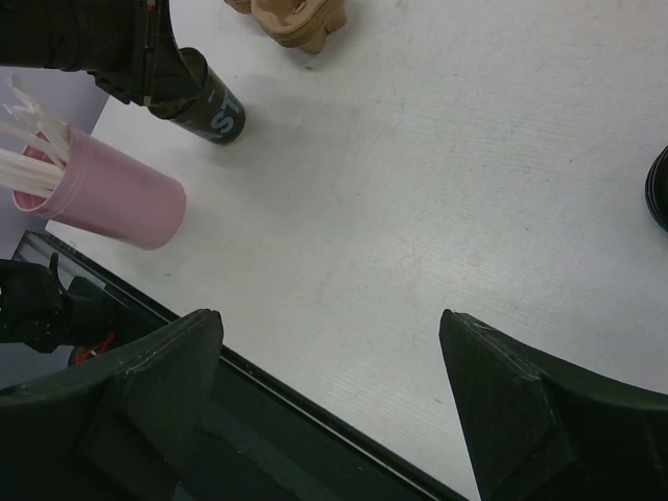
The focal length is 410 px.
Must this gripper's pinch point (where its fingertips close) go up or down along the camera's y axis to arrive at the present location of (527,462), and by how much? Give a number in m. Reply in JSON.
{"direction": "down", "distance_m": 0.025}

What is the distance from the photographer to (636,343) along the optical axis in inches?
11.63

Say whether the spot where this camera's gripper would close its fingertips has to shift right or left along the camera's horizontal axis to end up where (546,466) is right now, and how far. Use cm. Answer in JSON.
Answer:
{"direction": "right", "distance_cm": 4.3}

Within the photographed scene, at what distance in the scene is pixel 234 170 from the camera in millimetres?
521

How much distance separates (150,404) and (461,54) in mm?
440

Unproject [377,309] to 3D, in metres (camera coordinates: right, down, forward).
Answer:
(0.043, 0.057, 0.390)

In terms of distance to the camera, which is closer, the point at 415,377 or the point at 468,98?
the point at 415,377

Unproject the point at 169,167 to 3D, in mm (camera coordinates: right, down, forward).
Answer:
(-230, -116, 579)

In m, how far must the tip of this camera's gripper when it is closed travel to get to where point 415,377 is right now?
0.24

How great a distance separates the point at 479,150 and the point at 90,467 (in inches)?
15.19

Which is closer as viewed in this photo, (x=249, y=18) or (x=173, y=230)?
(x=173, y=230)

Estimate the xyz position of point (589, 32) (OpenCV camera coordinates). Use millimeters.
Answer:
(234, -197, 369)

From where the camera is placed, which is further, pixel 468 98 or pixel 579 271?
pixel 468 98

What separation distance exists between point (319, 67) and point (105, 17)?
251 millimetres

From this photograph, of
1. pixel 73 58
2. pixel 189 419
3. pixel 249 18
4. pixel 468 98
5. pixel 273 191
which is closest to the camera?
pixel 189 419

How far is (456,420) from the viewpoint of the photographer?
0.34m

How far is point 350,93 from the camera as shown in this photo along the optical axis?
471 mm

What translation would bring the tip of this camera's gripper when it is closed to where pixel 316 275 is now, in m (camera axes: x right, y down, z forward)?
(-0.013, 0.008, 0.280)

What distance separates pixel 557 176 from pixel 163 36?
36.2 centimetres

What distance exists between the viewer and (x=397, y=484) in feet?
1.13

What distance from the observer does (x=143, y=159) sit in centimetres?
61.0

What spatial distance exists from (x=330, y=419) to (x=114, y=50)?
370 mm

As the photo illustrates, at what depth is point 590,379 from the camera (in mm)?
81

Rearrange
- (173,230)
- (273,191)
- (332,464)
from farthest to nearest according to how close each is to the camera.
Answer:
(173,230)
(273,191)
(332,464)

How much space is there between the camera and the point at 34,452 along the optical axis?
0.191ft

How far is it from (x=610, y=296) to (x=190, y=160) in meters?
0.50

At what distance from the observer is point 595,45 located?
0.36 meters
